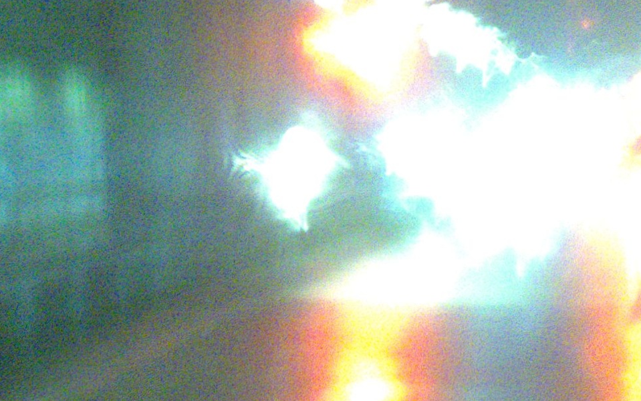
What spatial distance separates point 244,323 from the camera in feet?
67.5

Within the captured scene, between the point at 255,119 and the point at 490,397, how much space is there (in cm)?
1612

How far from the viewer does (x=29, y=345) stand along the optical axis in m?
16.8

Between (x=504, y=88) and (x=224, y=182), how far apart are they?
4695cm

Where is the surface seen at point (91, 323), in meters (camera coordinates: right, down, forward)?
(-1.92, 1.02, 19.24)

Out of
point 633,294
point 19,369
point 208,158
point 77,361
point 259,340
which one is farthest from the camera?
point 208,158

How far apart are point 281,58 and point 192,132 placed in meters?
6.25

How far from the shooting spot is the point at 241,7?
98.6 feet

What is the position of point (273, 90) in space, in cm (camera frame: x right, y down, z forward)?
(-68, -155, 3278)

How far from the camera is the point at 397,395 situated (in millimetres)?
15613

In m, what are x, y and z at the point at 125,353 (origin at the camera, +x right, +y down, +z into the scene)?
(-1.44, 1.12, 16.90)

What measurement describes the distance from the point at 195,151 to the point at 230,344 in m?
8.86

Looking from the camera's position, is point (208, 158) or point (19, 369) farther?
point (208, 158)

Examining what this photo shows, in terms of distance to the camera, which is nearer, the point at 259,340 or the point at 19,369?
the point at 19,369

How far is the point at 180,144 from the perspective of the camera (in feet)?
91.3

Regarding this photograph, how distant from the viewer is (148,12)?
27795mm

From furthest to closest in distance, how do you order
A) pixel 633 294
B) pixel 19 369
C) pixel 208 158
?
pixel 208 158, pixel 633 294, pixel 19 369

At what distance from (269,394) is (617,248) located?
892 centimetres

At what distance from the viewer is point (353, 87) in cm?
4181

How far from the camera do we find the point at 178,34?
27.8 meters

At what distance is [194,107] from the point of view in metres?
27.9

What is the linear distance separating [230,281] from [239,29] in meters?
5.24
